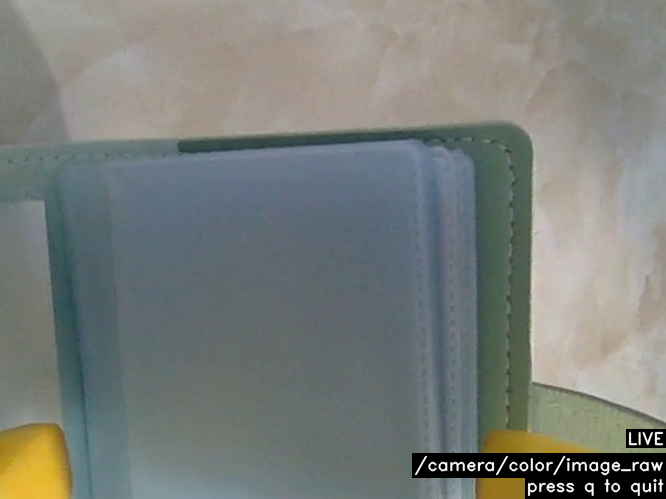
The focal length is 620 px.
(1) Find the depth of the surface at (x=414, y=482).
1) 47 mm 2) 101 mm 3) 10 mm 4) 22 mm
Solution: 2
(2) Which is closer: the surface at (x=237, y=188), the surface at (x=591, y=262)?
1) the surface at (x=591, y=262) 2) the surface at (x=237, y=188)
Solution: 2
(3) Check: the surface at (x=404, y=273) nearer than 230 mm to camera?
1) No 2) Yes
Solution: 2
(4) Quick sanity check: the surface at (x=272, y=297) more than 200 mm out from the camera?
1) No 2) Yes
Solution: 1
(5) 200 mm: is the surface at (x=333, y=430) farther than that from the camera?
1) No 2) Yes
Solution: 1
